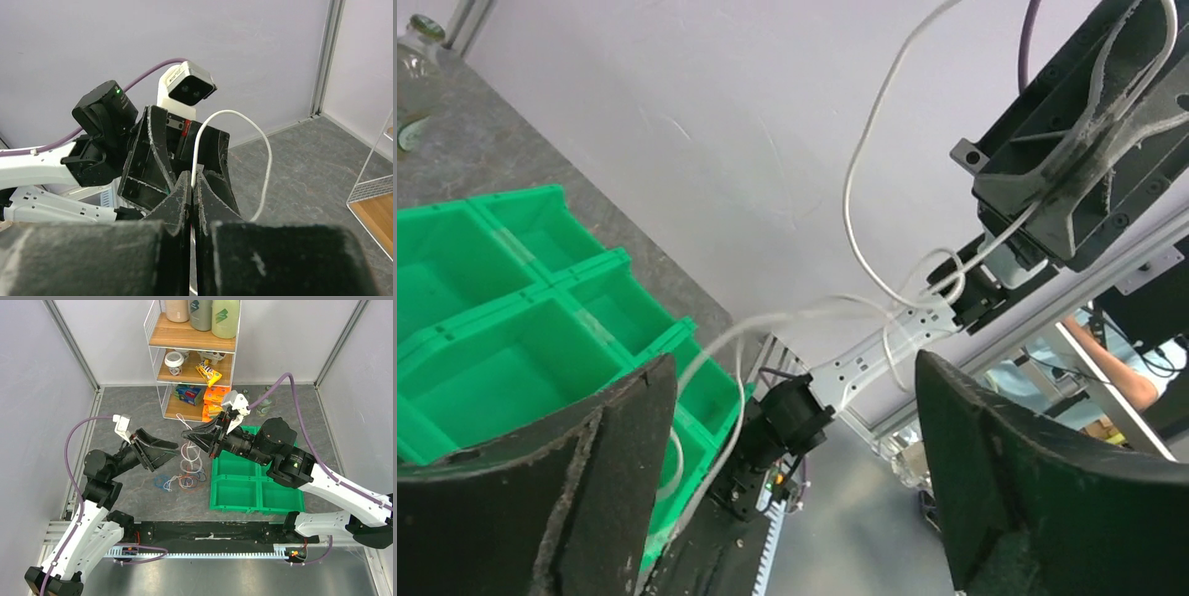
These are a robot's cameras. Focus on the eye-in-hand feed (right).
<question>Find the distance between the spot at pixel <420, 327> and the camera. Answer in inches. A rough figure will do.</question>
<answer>18 inches, roughly.</answer>
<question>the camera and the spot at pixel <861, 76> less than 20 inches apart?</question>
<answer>no</answer>
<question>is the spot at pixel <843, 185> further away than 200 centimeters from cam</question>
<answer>no</answer>
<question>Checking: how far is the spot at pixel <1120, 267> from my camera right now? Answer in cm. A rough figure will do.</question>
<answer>About 79 centimeters.</answer>
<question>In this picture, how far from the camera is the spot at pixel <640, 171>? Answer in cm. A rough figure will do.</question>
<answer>The camera is 84 centimeters from the spot at pixel <640, 171>.</answer>
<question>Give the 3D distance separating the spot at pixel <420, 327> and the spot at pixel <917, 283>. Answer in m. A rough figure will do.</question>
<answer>Estimated: 0.69 meters.</answer>
